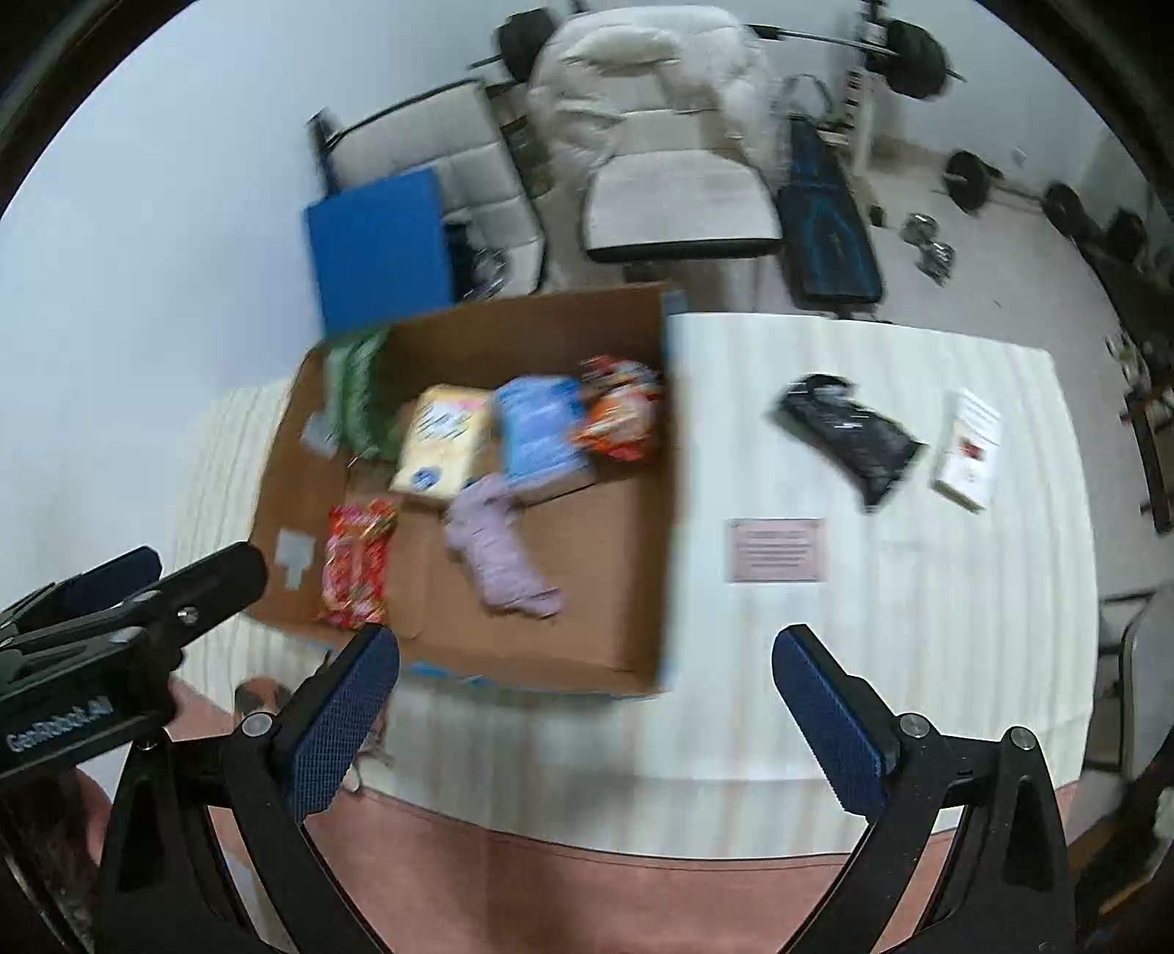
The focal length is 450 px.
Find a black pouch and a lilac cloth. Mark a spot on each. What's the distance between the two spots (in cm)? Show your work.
Black pouch: pixel (852, 437), depth ≈ 30.5 cm
Lilac cloth: pixel (503, 555), depth ≈ 32.1 cm
Offset in the image plane ≈ 28.0 cm
Depth offset = 32.1 - 30.5 = 1.6 cm
Distance = sqrt(offset in the image plane^2 + depth offset^2) = sqrt(28.0^2 + 1.6^2) = 28.0 cm
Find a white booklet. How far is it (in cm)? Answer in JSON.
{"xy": [969, 459], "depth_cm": 29.2}
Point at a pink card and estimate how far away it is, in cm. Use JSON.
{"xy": [776, 551], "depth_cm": 32.1}
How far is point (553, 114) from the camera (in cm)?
81.3
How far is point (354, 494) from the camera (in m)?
0.414
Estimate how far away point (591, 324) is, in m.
0.321
